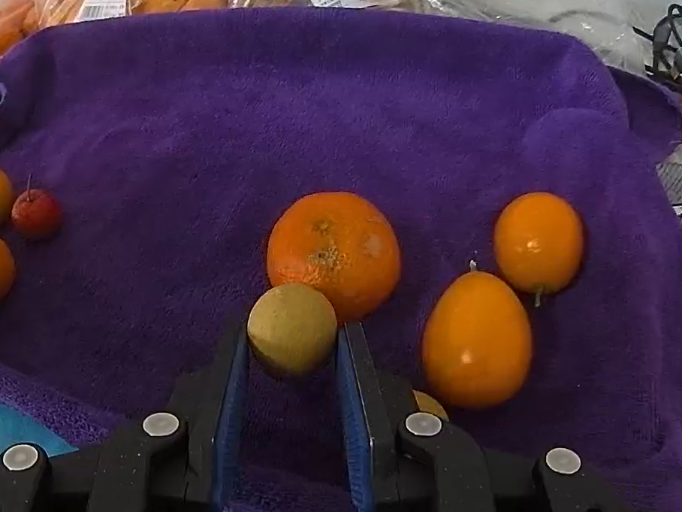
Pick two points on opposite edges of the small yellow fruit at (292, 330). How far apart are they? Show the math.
Real size: about 2.3 cm
Edges: (270, 288), (314, 369)
Size in the image = sqrt((314 - 270)^2 + (369 - 288)^2) = 92 px
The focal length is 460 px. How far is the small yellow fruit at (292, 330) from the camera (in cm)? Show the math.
Distance = focal length * real size / size in the image = 460 * 2.3 / 92 = 11.5 cm
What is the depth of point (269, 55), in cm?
23.2
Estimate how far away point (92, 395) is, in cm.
13.9
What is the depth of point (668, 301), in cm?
10.2
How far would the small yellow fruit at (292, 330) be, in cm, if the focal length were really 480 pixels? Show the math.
Distance = focal length * real size / size in the image = 480 * 2.3 / 92 = 12.0 cm
